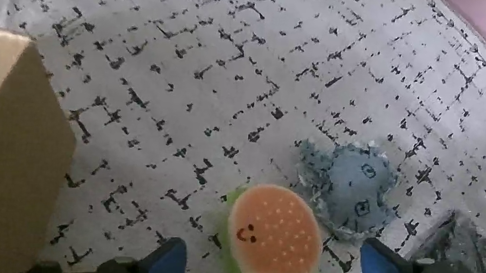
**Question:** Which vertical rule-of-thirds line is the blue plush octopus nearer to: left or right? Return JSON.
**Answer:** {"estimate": "right"}

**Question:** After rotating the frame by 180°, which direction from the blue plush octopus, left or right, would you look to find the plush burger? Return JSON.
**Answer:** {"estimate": "right"}

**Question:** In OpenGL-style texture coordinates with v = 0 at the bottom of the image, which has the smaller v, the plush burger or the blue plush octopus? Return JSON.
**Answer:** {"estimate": "the plush burger"}

